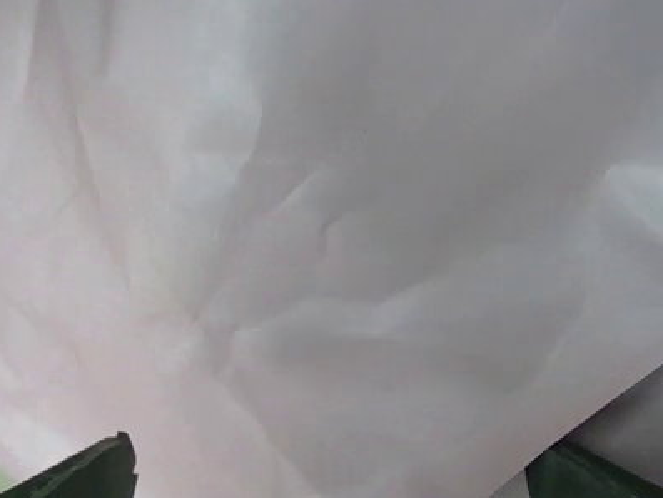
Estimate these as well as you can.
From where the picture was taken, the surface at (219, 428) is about 7.9 inches away.
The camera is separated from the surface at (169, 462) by 8.7 inches.
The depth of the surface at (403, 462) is 6.7 inches.
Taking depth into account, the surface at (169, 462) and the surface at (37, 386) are 2.0 inches apart.
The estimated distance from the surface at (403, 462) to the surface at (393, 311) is 1.5 inches.
